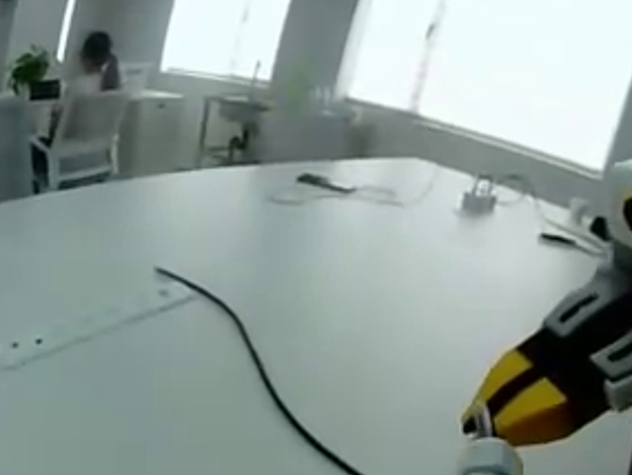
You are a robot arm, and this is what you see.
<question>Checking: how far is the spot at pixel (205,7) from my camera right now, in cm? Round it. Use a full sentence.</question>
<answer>The spot at pixel (205,7) is at a depth of 425 centimeters.</answer>
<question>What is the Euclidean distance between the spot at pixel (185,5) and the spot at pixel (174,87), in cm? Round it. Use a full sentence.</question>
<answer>The estimated distance from the spot at pixel (174,87) to the spot at pixel (185,5) is 90 centimeters.</answer>
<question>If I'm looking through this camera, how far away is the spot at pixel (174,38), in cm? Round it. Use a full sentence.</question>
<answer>Looking through the camera, the spot at pixel (174,38) is about 461 centimeters away.</answer>
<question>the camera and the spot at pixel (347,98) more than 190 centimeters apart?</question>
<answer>Yes</answer>
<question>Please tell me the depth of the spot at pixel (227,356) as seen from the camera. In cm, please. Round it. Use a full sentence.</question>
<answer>The spot at pixel (227,356) is at a depth of 52 centimeters.</answer>
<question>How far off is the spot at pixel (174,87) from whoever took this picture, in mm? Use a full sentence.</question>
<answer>The estimated depth of the spot at pixel (174,87) from the camera is 4570 millimeters.</answer>
